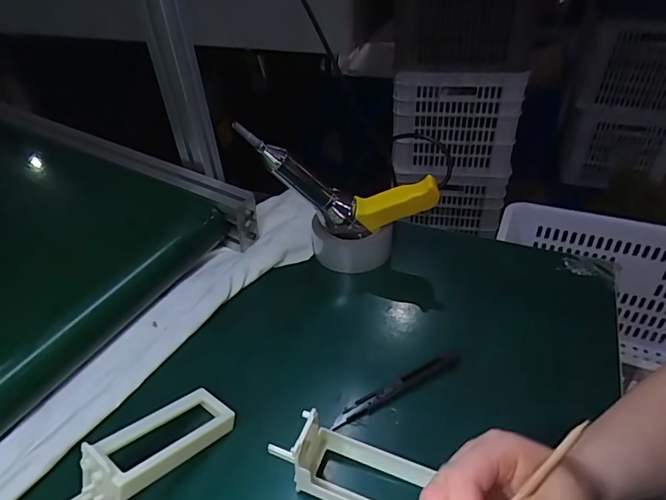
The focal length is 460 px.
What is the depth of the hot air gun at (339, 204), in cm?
57.0
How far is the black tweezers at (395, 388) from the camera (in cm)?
47.5
